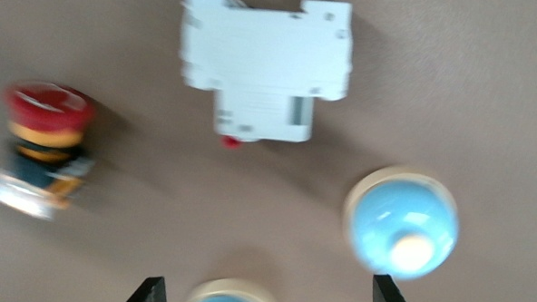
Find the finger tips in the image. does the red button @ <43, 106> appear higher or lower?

higher

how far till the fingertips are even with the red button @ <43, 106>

3.7 centimetres

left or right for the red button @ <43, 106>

left

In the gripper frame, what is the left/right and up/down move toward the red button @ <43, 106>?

left 12.5 centimetres, up 8.2 centimetres

